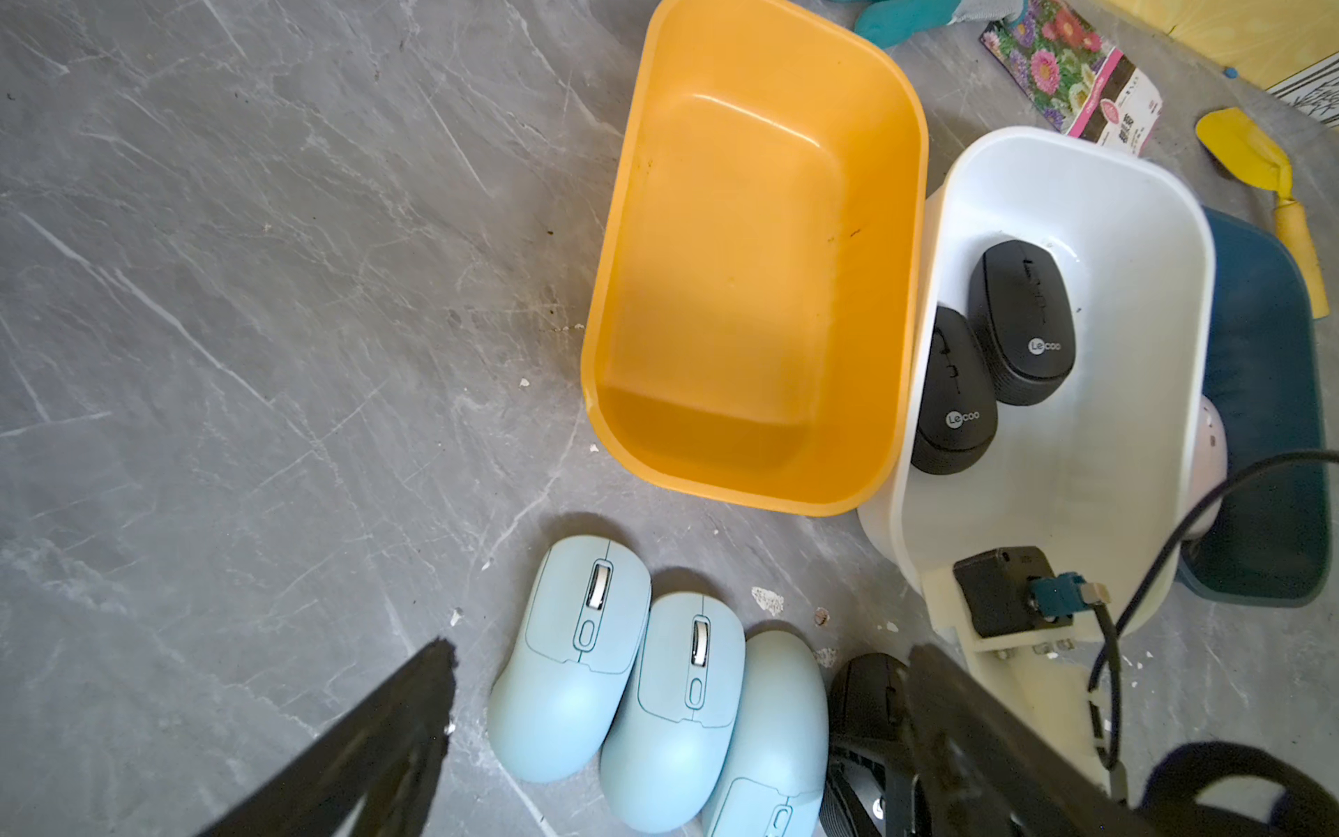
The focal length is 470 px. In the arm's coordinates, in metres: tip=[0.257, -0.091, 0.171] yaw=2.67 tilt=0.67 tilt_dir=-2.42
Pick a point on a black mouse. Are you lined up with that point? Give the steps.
Black mouse: pixel (862, 696)
Going straight down, the gripper lands at: (594, 559)
Error right in the picture ≈ 0.149 m
Error up in the picture ≈ -0.077 m
Picture right, in the arm's axes = (cos(yaw), sin(yaw)) = (cos(2.67), sin(2.67)) = (-0.891, 0.454)
Picture up, in the arm's axes = (-sin(yaw), cos(yaw)) = (-0.454, -0.891)
Move = error right × picture right + error up × picture up = 0.149 × (-0.891, 0.454) + (-0.077) × (-0.454, -0.891) = (-0.098, 0.136) m
New position = tip + move = (0.257, -0.091) + (-0.098, 0.136) = (0.159, 0.045) m
Distance to move = √((-0.098)² + 0.136²) = 0.168 m
Lined up (within 0.02 m)? 0.168 ≥ 0.02, so no
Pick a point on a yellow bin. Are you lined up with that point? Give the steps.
Yellow bin: pixel (630, 290)
Going straight down, the gripper lands at: (594, 559)
Error right in the picture ≈ 0.021 m
Error up in the picture ≈ 0.137 m
Picture right, in the arm's axes = (cos(yaw), sin(yaw)) = (cos(2.67), sin(2.67)) = (-0.891, 0.454)
Picture up, in the arm's axes = (-sin(yaw), cos(yaw)) = (-0.454, -0.891)
Move = error right × picture right + error up × picture up = 0.021 × (-0.891, 0.454) + 0.137 × (-0.454, -0.891) = (-0.081, -0.113) m
New position = tip + move = (0.257, -0.091) + (-0.081, -0.113) = (0.176, -0.204) m
Distance to move = √((-0.081)² + (-0.113)²) = 0.139 m
Lined up (within 0.02 m)? 0.139 ≥ 0.02, so no
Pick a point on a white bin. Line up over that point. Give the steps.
White bin: pixel (1130, 217)
Going straight down, the gripper lands at: (594, 559)
Error right in the picture ≈ 0.330 m
Error up in the picture ≈ 0.189 m
Picture right, in the arm's axes = (cos(yaw), sin(yaw)) = (cos(2.67), sin(2.67)) = (-0.891, 0.454)
Picture up, in the arm's axes = (-sin(yaw), cos(yaw)) = (-0.454, -0.891)
Move = error right × picture right + error up × picture up = 0.330 × (-0.891, 0.454) + 0.189 × (-0.454, -0.891) = (-0.380, -0.019) m
New position = tip + move = (0.257, -0.091) + (-0.380, -0.019) = (-0.123, -0.110) m
Distance to move = √((-0.380)² + (-0.019)²) = 0.380 m
Lined up before moving (within 0.02 m)? 0.380 ≥ 0.02, so no
